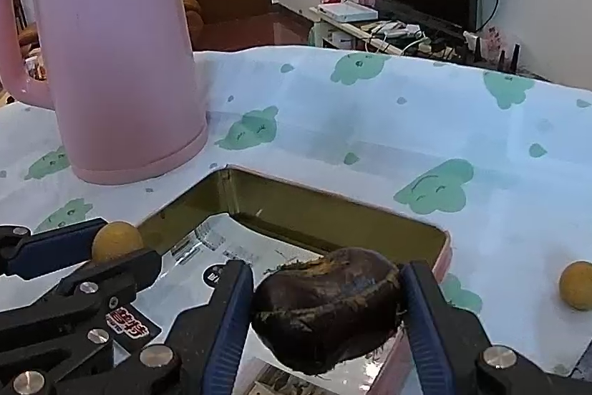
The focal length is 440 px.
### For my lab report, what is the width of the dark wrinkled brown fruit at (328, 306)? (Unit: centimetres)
~3.9 cm

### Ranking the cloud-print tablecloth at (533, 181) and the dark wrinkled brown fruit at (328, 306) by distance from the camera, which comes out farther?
The cloud-print tablecloth

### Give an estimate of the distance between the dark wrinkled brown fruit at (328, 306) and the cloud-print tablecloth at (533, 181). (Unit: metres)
~0.254 m

